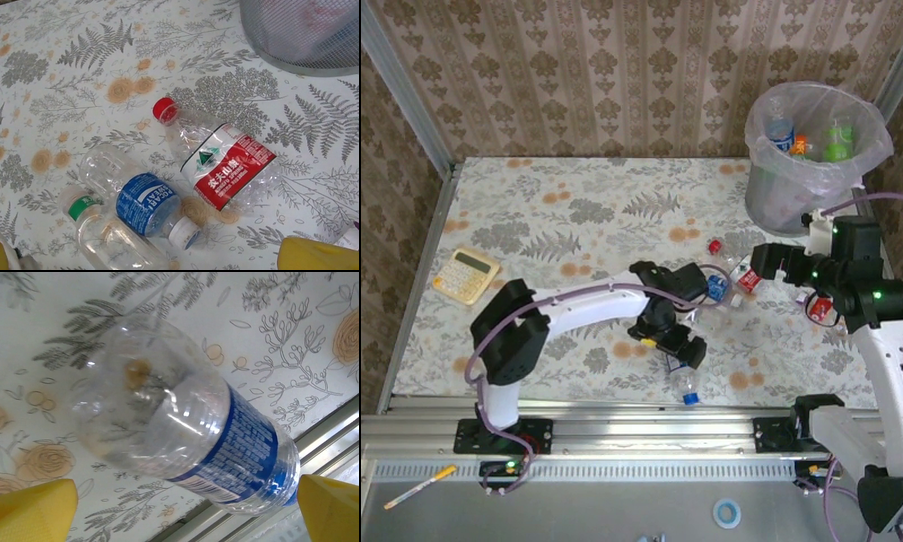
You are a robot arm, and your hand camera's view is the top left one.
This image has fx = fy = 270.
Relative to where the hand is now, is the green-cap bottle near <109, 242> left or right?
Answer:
The lateral correction needed for the green-cap bottle near <109, 242> is to the left.
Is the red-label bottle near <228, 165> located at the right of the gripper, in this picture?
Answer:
yes
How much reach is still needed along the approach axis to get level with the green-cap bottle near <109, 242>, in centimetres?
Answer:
The forward offset of the green-cap bottle near <109, 242> from the gripper's fingertips along the gripper's pointing direction is 15.7 centimetres.
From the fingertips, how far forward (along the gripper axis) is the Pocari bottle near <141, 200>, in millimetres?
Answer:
The Pocari bottle near <141, 200> lies ahead of the gripper tips, along the gripper axis, by 172 millimetres.
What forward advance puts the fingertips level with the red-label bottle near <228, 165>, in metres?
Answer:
Counting only the direction the gripper points, the red-label bottle near <228, 165> is ahead of the jaw tips by 0.191 metres.
